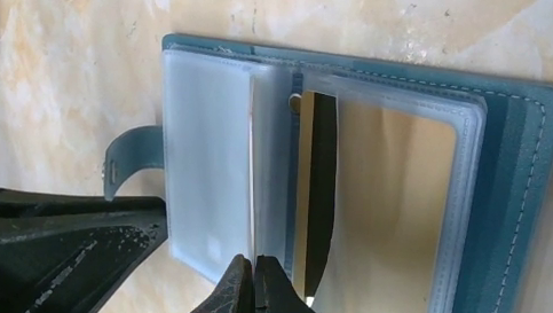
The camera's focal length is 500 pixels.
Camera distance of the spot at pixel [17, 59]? Maybe 14.2 inches.
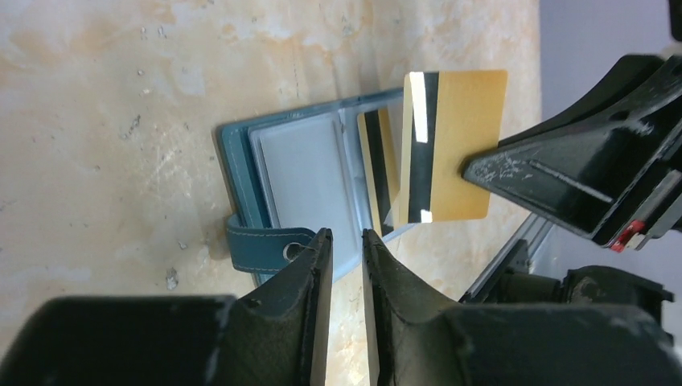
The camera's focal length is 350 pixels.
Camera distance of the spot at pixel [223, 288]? Maybe 6.5 inches.
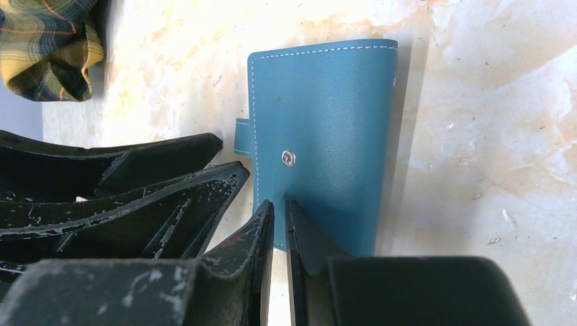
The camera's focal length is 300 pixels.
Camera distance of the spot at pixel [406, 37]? Maybe 4.9 inches.
